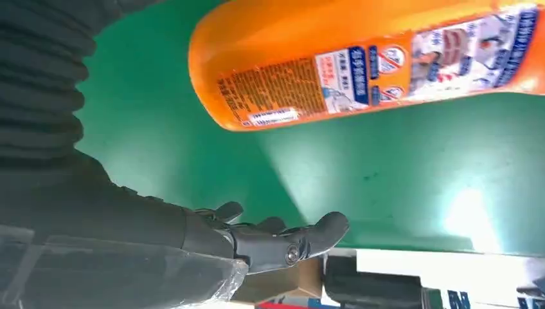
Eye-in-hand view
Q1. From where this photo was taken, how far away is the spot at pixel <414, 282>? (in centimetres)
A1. Estimated at 79.9 centimetres.

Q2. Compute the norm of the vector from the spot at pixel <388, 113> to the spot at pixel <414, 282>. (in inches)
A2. Just about 28.3 inches.

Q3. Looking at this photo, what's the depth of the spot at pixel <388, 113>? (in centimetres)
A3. Looks like 28.4 centimetres.

